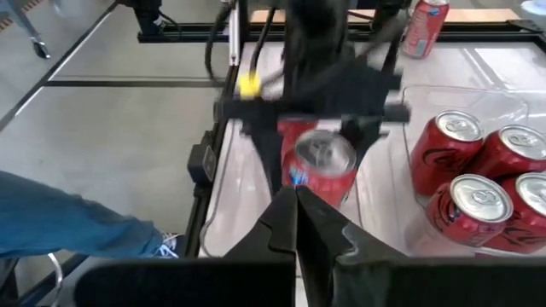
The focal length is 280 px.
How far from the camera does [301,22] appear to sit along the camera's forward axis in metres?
0.217

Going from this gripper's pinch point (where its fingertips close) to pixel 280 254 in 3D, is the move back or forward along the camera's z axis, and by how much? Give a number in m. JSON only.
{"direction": "back", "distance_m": 0.051}

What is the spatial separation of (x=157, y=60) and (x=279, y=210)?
2.483 metres

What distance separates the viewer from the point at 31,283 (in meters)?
1.174

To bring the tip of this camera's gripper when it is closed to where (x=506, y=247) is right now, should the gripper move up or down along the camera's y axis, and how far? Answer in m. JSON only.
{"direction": "down", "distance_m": 0.085}

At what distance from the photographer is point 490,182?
289 millimetres

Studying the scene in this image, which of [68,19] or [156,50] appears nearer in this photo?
[156,50]

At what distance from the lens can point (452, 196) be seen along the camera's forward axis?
0.921 ft

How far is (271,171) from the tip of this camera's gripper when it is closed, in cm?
14.9

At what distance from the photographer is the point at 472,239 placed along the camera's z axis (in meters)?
0.276

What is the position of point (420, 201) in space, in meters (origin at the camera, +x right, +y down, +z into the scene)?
(0.221, 0.072, 0.415)

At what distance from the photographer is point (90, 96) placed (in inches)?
77.17

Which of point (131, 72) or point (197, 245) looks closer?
point (197, 245)

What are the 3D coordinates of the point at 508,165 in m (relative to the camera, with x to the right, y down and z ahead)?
(0.273, 0.013, 0.318)

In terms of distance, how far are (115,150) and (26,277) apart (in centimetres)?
72.0

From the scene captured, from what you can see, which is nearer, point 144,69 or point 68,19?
point 144,69

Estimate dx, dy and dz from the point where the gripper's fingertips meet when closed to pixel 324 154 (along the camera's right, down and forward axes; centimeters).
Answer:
(4.0, -1.8, 16.4)

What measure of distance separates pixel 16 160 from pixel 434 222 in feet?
6.937

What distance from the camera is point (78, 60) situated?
2270 mm

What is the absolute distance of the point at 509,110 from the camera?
535mm

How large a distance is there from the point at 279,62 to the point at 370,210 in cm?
41.3

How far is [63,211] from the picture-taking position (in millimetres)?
721

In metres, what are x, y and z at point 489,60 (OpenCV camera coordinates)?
(0.506, -0.218, 0.643)

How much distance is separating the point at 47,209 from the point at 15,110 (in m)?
1.748

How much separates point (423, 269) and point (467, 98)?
65.8 centimetres

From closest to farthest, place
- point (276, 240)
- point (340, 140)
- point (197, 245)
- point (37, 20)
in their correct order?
point (276, 240) < point (340, 140) < point (197, 245) < point (37, 20)

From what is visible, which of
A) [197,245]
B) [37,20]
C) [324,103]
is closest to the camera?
[324,103]
